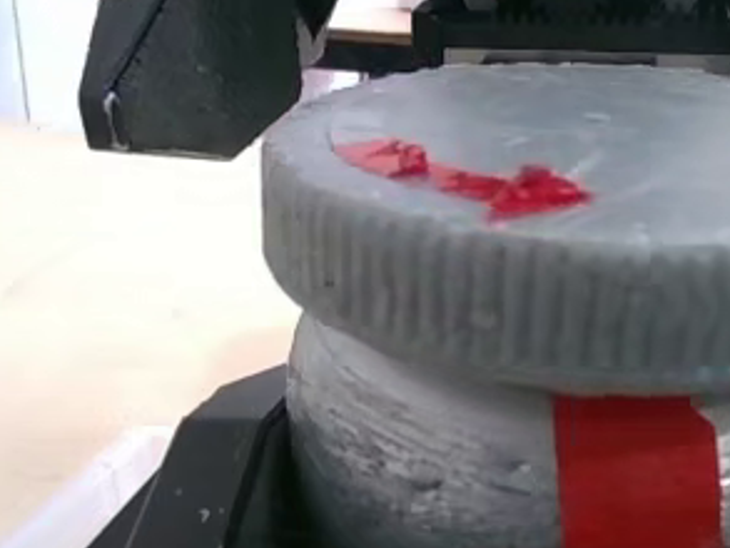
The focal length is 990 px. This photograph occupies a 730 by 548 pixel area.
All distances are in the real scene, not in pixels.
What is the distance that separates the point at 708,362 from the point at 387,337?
2.0 centimetres

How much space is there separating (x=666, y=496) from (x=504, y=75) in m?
0.047

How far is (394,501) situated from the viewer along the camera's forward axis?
67 millimetres

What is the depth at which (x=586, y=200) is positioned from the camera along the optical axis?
0.062 meters

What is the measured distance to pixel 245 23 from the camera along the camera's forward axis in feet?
0.456

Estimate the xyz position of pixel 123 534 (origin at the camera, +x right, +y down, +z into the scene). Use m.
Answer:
(-0.017, 0.019, 0.071)

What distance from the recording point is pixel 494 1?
0.163 m

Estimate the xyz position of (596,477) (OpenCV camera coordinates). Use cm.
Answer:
(1.4, 1.3, 6.0)

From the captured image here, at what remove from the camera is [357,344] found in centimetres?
6.8

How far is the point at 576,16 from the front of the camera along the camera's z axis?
156 millimetres

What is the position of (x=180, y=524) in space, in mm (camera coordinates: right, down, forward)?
(-13, 18, 70)

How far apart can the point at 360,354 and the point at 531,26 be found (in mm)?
104

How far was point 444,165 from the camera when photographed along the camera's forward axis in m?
0.069

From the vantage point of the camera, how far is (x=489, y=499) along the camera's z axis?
63 mm

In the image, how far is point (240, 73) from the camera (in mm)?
138
